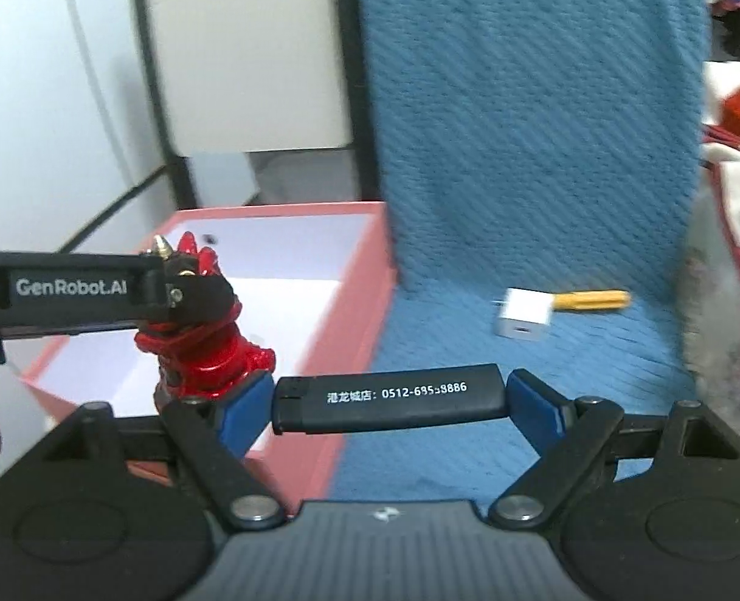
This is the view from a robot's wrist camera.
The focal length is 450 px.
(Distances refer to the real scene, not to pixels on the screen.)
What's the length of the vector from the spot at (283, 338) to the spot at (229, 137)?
Just about 287 millimeters.

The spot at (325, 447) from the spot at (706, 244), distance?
roughly 447 millimeters

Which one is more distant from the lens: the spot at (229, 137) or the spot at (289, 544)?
Probably the spot at (229, 137).

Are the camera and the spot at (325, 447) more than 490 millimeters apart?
nope

